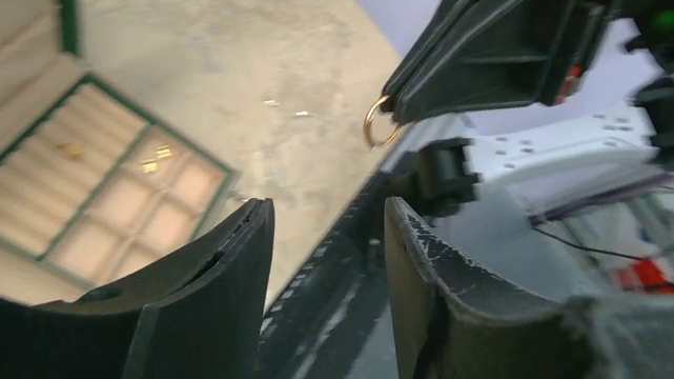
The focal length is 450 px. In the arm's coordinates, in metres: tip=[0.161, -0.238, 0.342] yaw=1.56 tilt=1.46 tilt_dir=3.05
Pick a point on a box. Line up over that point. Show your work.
Box: pixel (58, 188)
Spot straight below the gripper: (97, 342)
Gap right in the image: about -0.069 m
Gap up in the image: about 0.094 m
Image right, in the arm's axes = (cos(yaw), sin(yaw)) = (cos(1.56), sin(1.56)) = (0.011, 1.000)
Image up, in the arm's axes = (-sin(yaw), cos(yaw)) = (-1.000, 0.011)
Move = gap right * image right + gap up * image up = -0.069 * (0.011, 1.000) + 0.094 * (-1.000, 0.011) = (-0.095, -0.068) m
Goal = tip + move = (0.161, -0.238) + (-0.095, -0.068) = (0.066, -0.306) m
Length of the move = sqrt((-0.095)^2 + (-0.068)^2) = 0.117 m
Lined up to begin with (within 0.02 m)? 0.117 >= 0.02, so no
